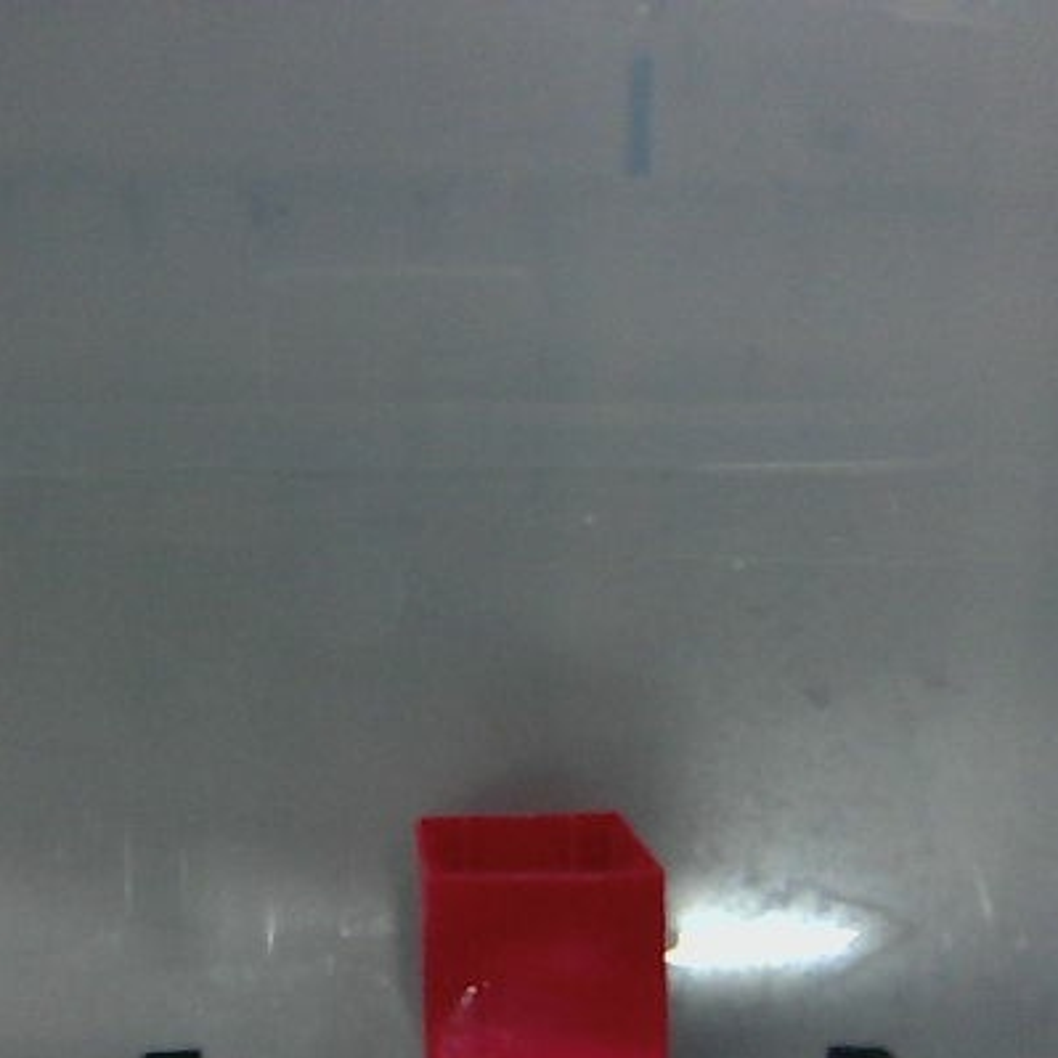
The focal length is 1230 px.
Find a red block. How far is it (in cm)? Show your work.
Location: (542, 908)
Opposite edges: (429, 1042), (667, 1032)
Span in pixels = sqrt((667 - 429)**2 + (1042 - 1032)**2) = 238 px
True span ~ 3.0 cm
Distance from the camera = focal length * true span / span in pixels = 1230 * 3.0 / 238 = 15.5 cm
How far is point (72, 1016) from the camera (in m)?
0.190
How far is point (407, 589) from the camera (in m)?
0.186
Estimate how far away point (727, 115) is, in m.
0.181
